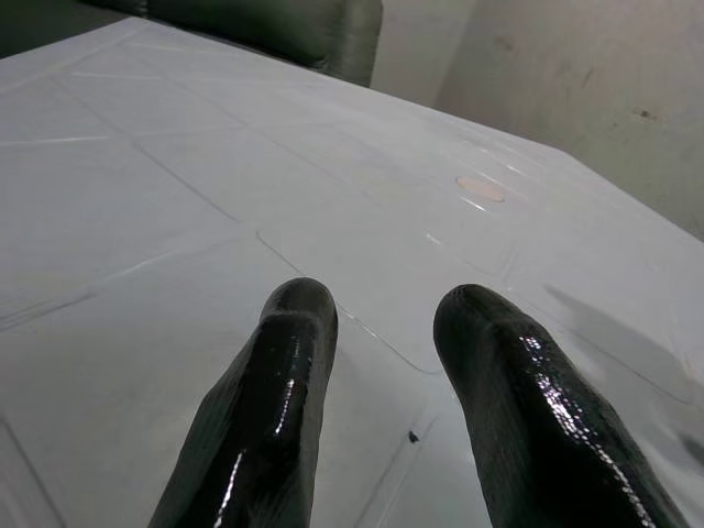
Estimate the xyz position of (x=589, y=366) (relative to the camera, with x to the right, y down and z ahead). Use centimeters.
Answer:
(11.1, 5.2, 21.5)

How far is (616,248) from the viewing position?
0.414 metres

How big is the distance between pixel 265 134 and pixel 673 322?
32.7 centimetres

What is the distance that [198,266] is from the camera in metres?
0.182

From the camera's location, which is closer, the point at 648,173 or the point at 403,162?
the point at 403,162

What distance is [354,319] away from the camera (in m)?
0.185

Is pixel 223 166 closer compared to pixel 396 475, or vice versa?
pixel 396 475

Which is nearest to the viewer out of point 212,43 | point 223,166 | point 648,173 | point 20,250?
point 20,250

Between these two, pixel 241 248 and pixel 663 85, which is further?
pixel 663 85

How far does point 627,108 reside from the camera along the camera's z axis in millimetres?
983

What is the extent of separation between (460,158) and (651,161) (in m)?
0.639

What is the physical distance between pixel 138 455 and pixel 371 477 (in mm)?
60

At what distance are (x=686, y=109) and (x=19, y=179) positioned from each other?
107.7 centimetres

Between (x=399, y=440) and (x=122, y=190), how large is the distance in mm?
174

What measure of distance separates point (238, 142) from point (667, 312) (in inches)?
12.91

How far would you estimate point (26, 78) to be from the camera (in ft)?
0.980

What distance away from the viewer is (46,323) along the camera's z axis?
0.133 m

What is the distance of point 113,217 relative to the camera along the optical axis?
193 mm

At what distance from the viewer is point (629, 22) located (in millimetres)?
1011

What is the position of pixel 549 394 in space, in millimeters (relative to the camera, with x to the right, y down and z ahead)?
(27, 19, 64)

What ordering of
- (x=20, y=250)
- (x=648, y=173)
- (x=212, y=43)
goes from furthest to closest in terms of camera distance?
1. (x=648, y=173)
2. (x=212, y=43)
3. (x=20, y=250)

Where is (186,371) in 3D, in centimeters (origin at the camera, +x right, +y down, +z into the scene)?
(-5.3, 3.4, 13.4)

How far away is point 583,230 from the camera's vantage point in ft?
1.408
